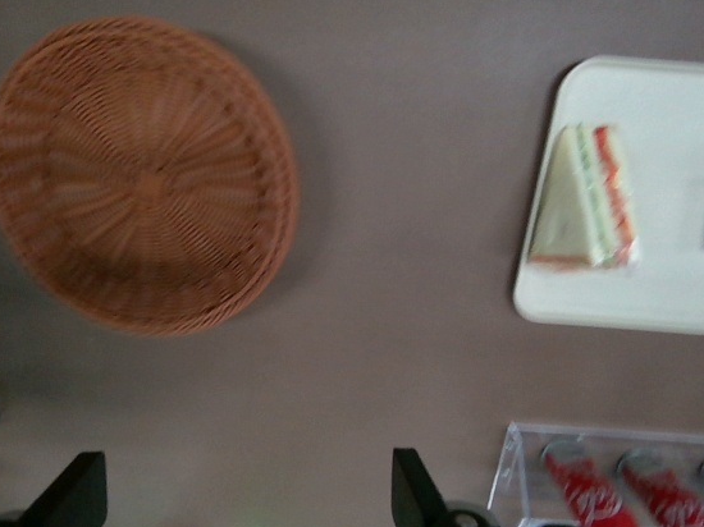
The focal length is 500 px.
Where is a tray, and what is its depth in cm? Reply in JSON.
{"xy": [661, 292], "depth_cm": 52.4}
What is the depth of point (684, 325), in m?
0.534
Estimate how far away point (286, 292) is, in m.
0.538
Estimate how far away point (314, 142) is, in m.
0.489
